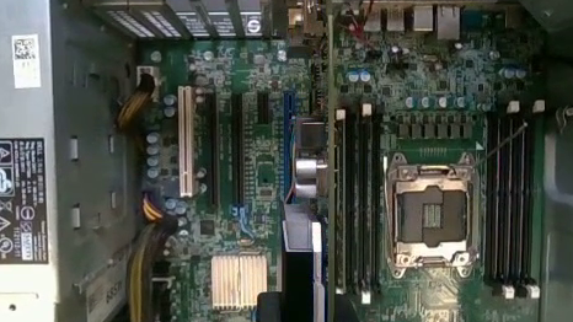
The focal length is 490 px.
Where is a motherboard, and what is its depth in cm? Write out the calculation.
Pixel: (421, 144)
Edge pixels: (142, 185), (540, 185)
Size in the image = 540 − 142 = 398 px
Real size ≈ 32.2 cm
Depth = focal length × real size ÷ size in the image = 490 × 32.2 ÷ 398 = 39.6 cm
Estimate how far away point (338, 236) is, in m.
0.391
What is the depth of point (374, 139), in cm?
38.4
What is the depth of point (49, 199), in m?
0.246
